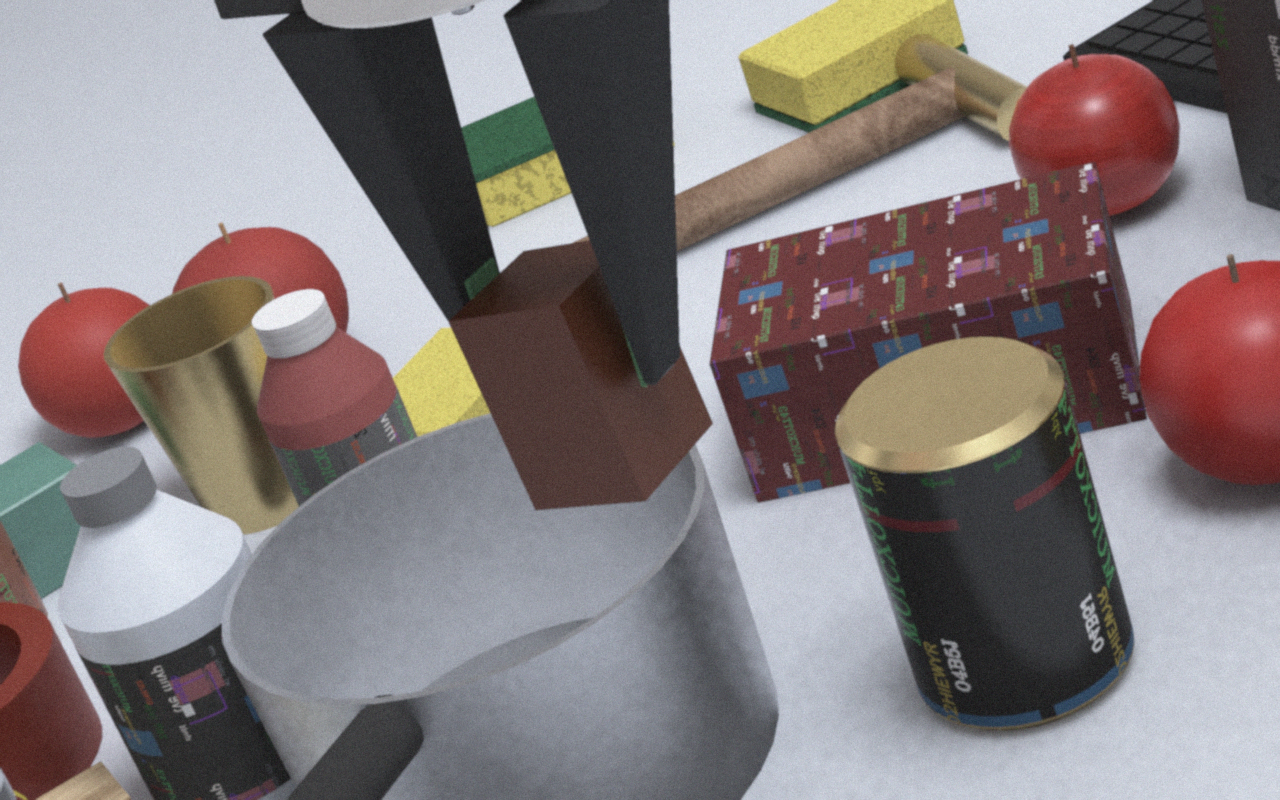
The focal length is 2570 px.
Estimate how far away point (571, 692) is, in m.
0.792
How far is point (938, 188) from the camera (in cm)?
119.4
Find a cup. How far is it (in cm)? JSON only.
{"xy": [207, 396], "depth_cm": 107.2}
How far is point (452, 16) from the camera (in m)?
1.623
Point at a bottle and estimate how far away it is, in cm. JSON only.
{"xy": [163, 633], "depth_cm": 87.4}
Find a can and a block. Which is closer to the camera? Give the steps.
Can: at (987, 532), depth ≈ 79.2 cm
Block: at (574, 384), depth ≈ 56.9 cm
Comparison: 56.9 < 79.2
Answer: block
